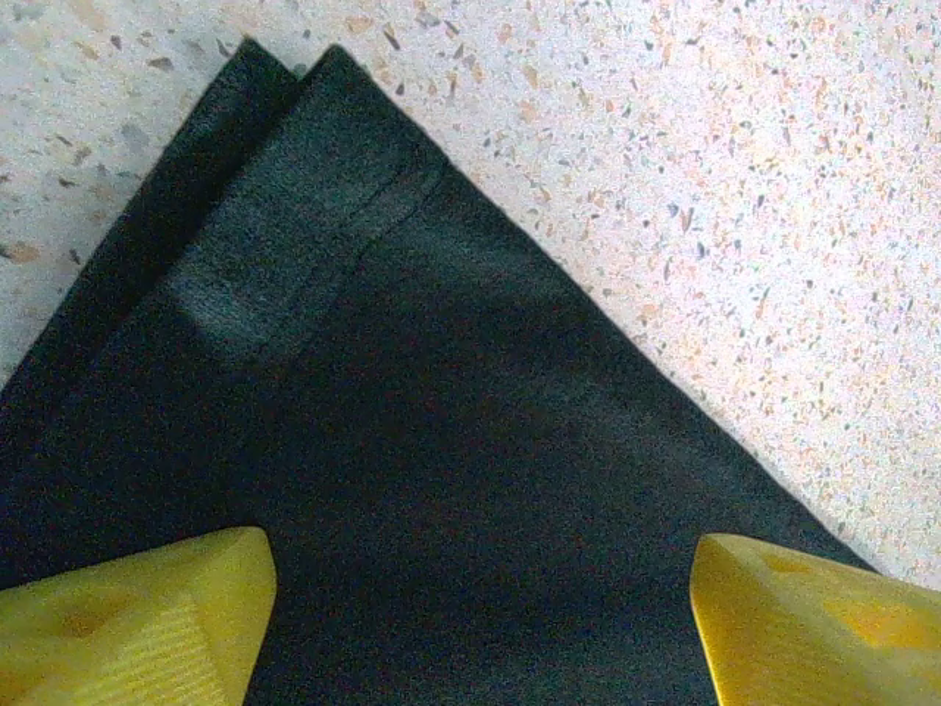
Q: Which way, and how far, should the hand shift sideways to be centered on the black cloth at pixel (350, 366)?
[a] 2.2cm to the left
[b] 2.2cm to the right
A: a
Q: vertical distance from gripper axis to the black cloth at pixel (350, 366) (end-effector frame)?
[a] 2.6cm up
[b] 2.6cm down
A: a
Q: how far in front of the tool tip is the black cloth at pixel (350, 366), along the approach
Use centimeters.
A: 1.9cm
